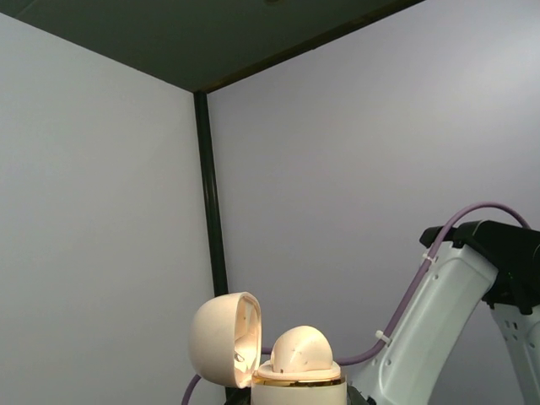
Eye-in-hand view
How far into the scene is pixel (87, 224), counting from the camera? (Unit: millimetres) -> about 780 mm
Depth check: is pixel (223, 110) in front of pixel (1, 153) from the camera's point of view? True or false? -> false
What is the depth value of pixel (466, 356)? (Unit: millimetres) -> about 710 mm
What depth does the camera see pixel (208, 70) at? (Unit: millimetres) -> about 3083 mm
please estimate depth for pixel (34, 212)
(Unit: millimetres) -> about 700 mm
